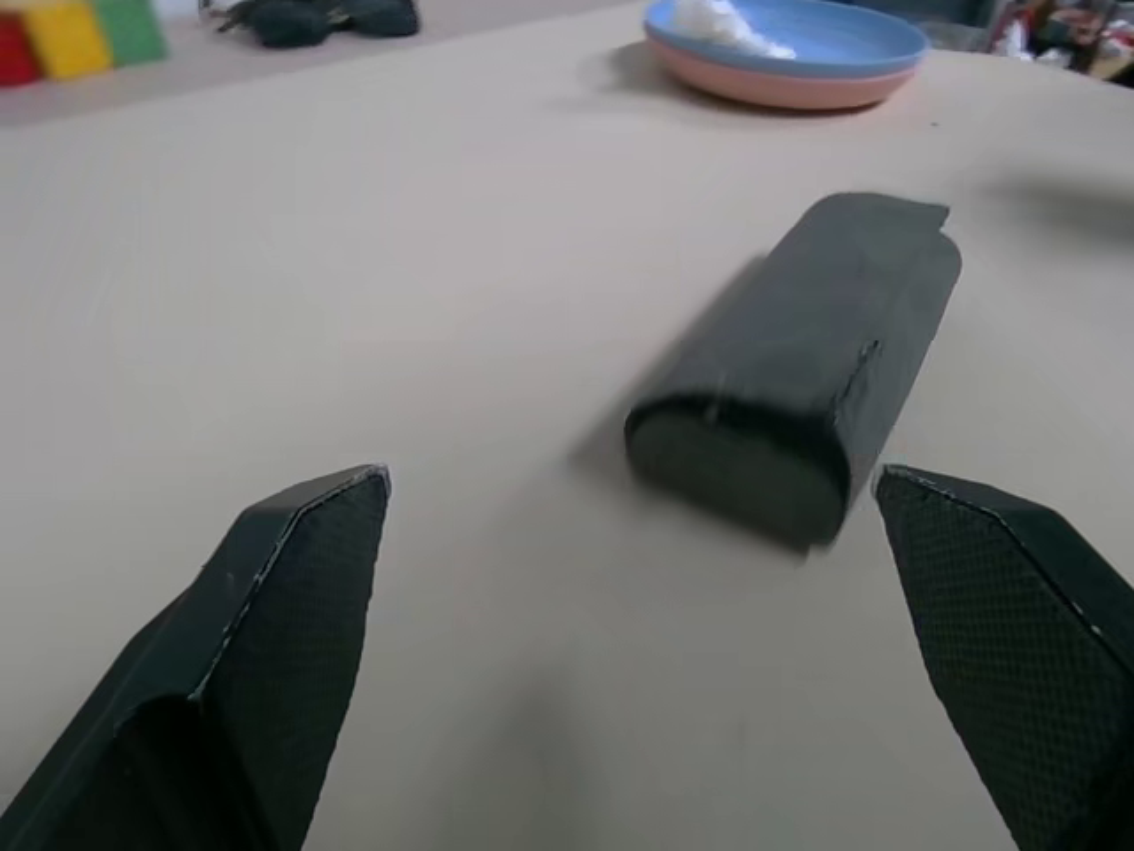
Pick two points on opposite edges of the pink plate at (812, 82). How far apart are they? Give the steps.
Real size ~ 14.3 cm
Opposite edges: (667, 68), (893, 91)
Apparent size = sqrt((893 - 667)**2 + (91 - 68)**2) = 227 px
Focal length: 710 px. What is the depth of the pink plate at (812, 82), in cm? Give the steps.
Depth = focal length * real size / apparent size = 710 * 14.3 / 227 = 44.7 cm
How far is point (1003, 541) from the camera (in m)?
0.073
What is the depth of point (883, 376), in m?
0.187
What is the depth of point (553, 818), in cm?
12.6
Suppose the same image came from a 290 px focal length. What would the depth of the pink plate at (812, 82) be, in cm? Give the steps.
Depth = focal length * real size / apparent size = 290 * 14.3 / 227 = 18.3 cm
